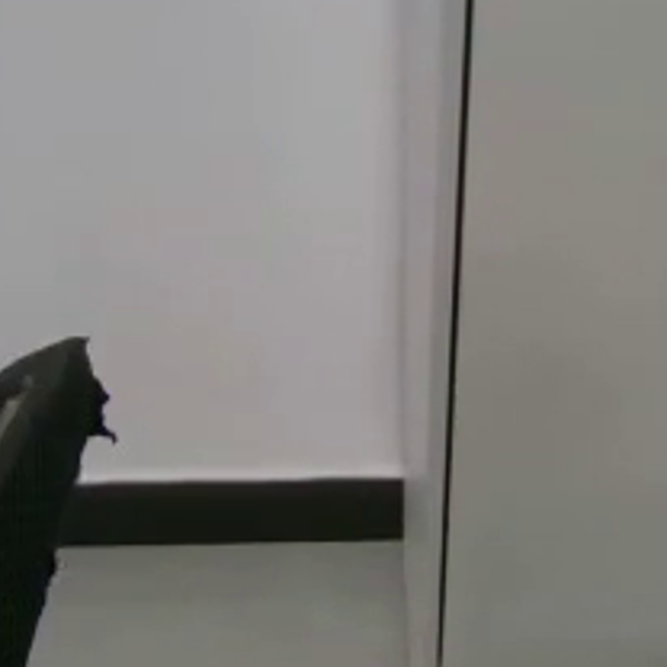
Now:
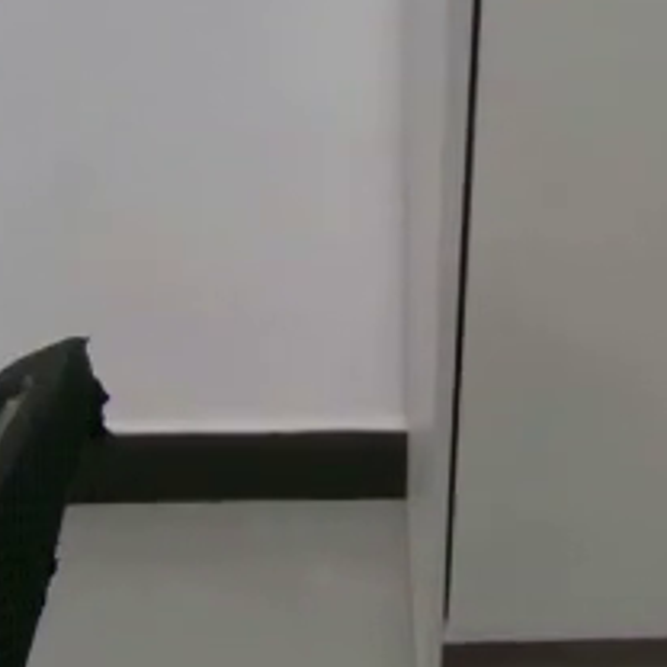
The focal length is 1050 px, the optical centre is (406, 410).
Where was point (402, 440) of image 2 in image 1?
[399, 487]
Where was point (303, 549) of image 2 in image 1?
[306, 591]
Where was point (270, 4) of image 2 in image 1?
[278, 97]
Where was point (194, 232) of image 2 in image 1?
[204, 300]
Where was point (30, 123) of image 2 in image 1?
[51, 203]
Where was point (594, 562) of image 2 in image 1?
[577, 624]
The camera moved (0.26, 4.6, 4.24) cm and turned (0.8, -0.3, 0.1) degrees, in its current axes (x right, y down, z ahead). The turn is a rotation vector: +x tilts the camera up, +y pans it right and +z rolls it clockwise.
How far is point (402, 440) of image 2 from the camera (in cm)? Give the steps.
Same point in image 1: (399, 487)
Lens distortion: small
Without the rotation = (399, 487) rotated by (-0.8, 0.3, -0.1) degrees = (405, 502)
Disparity in y = 502 - 440 = 62 px
Pixels from centre = 502 - 410 = 92 px
Depth = (focal length · move down - pixels from centre · move ahead) / disparity = (1050 · 4.6 - 92 · 4.24) / 62 = (4830 - 390.08) / 62 = 4439.92 / 62 = 71.6 cm
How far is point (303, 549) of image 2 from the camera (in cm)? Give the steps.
Same point in image 1: (306, 591)
Lens distortion: small
Without the rotation = (306, 591) rotated by (-0.8, 0.3, -0.1) degrees = (312, 606)
Disparity in y = 606 - 549 = 57 px
Pixels from centre = 606 - 410 = 196 px
Depth = (focal length · move down - pixels from centre · move ahead) / disparity = (1050 · 4.6 - 196 · 4.24) / 57 = (4830 - 831.04) / 57 = 3998.96 / 57 = 70.2 cm
